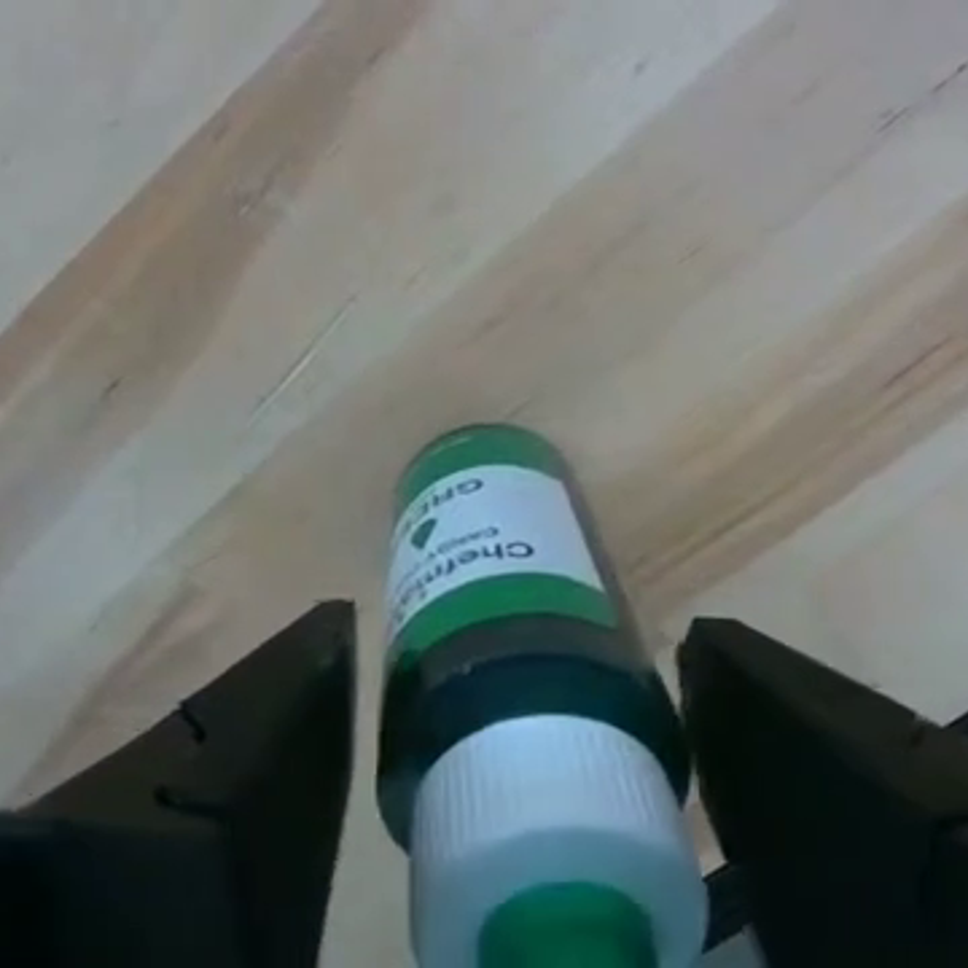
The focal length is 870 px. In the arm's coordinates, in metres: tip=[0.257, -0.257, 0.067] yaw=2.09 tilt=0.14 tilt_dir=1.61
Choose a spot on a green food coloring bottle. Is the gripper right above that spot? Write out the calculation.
Green food coloring bottle: at (490, 582)
Where the gripper would land: (529, 644)
Error right in the picture ≈ -0.005 m
Error up in the picture ≈ 0.011 m
Picture right, in the arm's axes = (cos(yaw), sin(yaw)) = (cos(2.09), sin(2.09)) = (-0.496, 0.868)
Picture up, in the arm's axes = (-sin(yaw), cos(yaw)) = (-0.868, -0.496)
Move = error right · picture right + error up · picture up = -0.005 · (-0.496, 0.868) + 0.011 · (-0.868, -0.496) = (-0.007, -0.010) m
Target = tip + move = (0.257, -0.257) + (-0.007, -0.010) = (0.250, -0.267) m
Distance to move = √((-0.007)² + (-0.010)²) = 0.012 m
Lined up (within 0.02 m)? 0.012 < 0.02, so yes
